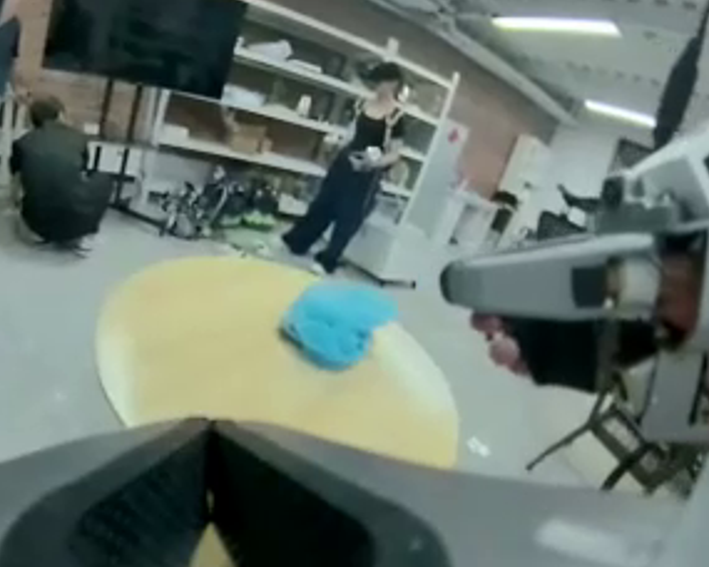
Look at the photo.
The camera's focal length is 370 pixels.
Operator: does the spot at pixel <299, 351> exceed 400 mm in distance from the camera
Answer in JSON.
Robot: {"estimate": true}
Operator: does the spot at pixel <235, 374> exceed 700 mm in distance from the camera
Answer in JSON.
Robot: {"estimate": false}
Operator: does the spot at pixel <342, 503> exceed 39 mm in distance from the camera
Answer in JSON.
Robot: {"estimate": true}
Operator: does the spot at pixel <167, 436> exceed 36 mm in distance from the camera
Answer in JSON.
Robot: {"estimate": true}
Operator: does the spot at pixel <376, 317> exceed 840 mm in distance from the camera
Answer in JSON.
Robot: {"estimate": false}
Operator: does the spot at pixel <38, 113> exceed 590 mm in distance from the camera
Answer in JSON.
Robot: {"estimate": true}
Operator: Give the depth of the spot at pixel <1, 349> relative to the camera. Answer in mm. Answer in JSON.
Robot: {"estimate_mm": 951}
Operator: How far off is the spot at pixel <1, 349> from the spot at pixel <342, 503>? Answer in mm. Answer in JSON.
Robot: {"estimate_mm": 1531}
